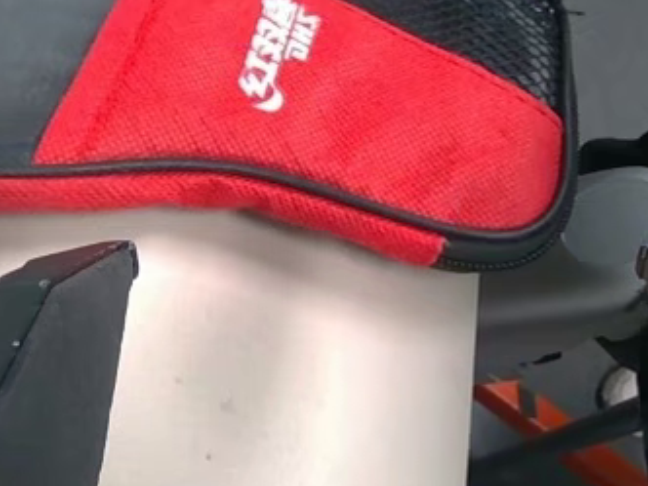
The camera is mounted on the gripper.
Check whether the distance from the camera to the point at (30, 285) is below 20 centimeters.
a. Yes
b. No
=> a
Check whether the distance from the camera to the point at (6, 360) is below 8.6 centimeters.
a. Yes
b. No
=> a
Check whether the distance from the camera to the point at (116, 137) is below 13 centimeters.
a. Yes
b. No
=> b
Check whether the distance from the camera to the point at (270, 383) is below 9.9 centimeters.
a. No
b. Yes
=> a
